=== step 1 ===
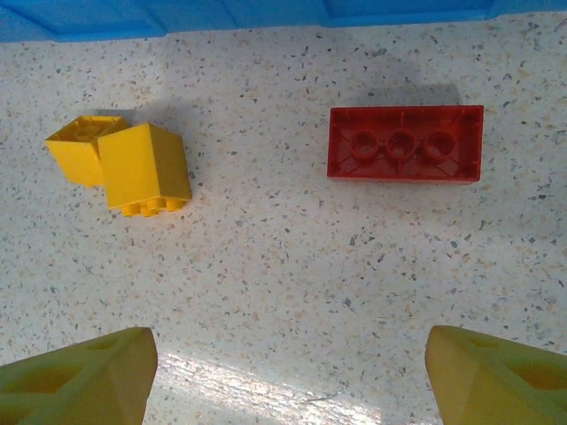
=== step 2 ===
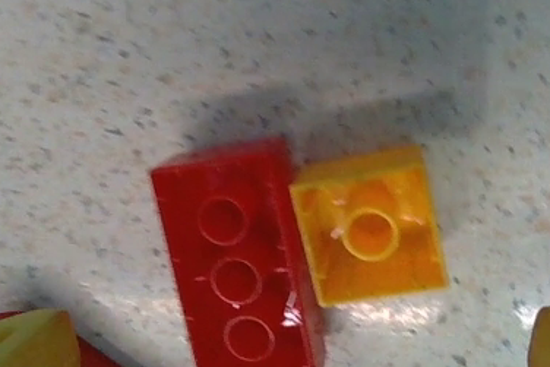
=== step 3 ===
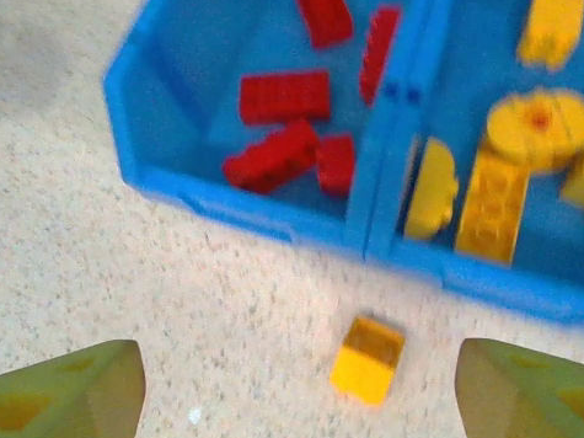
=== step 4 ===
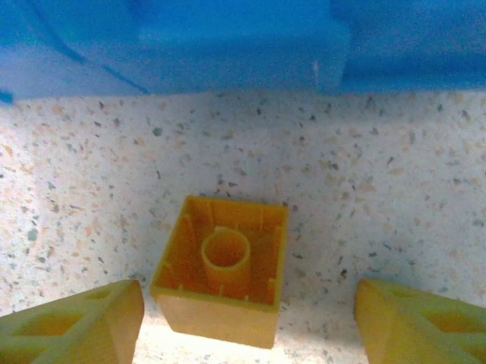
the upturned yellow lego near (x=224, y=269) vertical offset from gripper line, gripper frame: Up 2 cm.
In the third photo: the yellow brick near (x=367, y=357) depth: 26 cm.
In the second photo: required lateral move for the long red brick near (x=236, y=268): Left.
